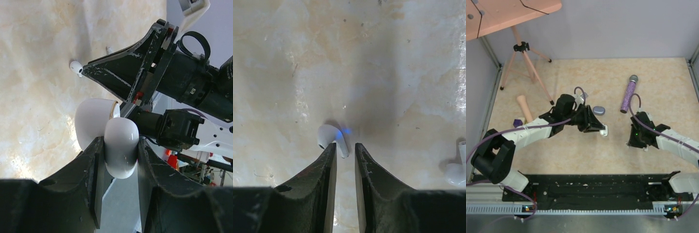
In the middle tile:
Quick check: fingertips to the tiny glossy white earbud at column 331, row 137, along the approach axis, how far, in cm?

Looks like 1.1 centimetres.

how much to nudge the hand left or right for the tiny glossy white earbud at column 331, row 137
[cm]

1.1 centimetres to the left to line up with the tiny glossy white earbud at column 331, row 137.

